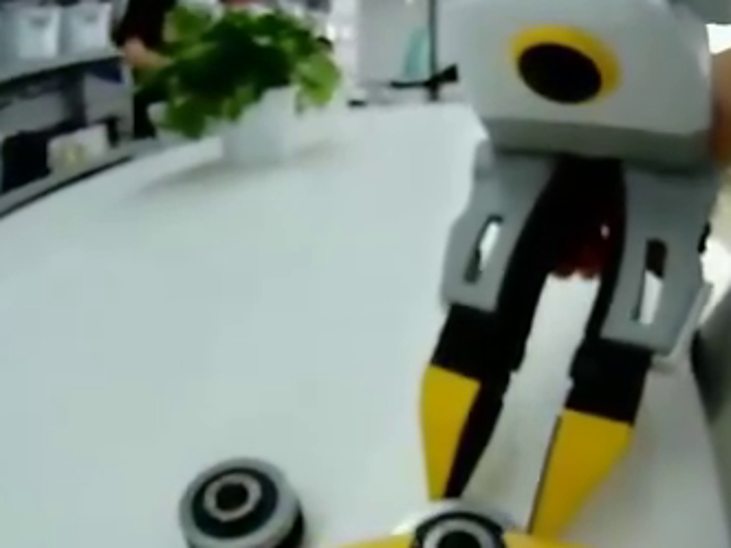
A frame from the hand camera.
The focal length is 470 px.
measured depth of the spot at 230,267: 37 cm.
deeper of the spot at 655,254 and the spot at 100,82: The spot at 100,82.
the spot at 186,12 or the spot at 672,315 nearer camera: The spot at 672,315.
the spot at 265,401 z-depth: 21 cm.
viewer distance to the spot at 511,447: 17 cm.
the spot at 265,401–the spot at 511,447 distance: 11 cm.
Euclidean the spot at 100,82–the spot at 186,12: 217 cm.
